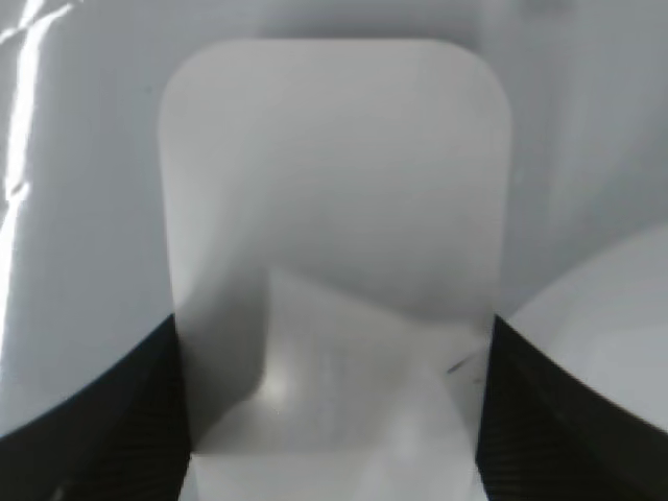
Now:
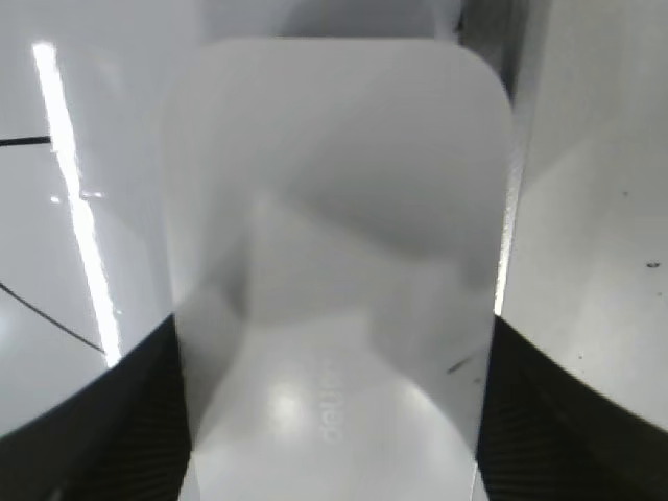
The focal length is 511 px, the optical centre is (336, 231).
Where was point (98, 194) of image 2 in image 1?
out of view
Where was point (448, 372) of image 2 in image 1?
moved
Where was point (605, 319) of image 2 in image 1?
out of view
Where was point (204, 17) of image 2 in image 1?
out of view
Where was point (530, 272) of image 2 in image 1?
out of view
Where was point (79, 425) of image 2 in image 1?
on the gripper
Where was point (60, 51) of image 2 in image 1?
out of view
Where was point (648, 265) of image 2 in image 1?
out of view
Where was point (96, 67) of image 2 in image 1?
out of view
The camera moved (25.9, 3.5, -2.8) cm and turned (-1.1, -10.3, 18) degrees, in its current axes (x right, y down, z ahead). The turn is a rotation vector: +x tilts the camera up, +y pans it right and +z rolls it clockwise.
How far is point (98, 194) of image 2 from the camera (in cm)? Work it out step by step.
In image 1: out of view, so can't triangulate
Depth ≈ 14.2 cm
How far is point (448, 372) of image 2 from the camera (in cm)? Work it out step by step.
In image 1: it moved, so can't triangulate
Depth ≈ 10.1 cm
